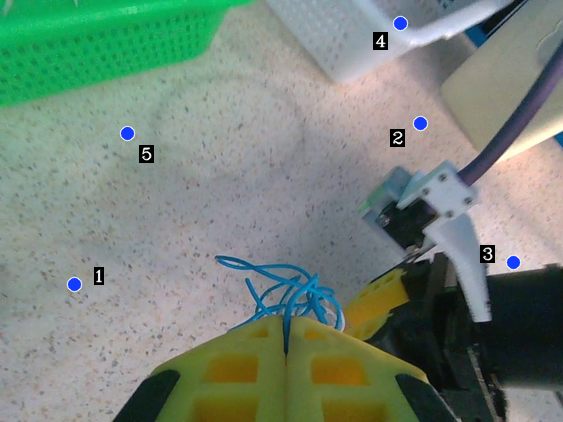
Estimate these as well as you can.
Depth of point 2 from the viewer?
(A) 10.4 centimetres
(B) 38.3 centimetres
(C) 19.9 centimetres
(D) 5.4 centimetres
B
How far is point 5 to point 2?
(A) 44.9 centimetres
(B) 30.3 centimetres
B
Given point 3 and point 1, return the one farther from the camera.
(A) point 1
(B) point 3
B
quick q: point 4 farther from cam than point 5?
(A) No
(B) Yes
B
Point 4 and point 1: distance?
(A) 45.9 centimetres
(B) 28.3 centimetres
A
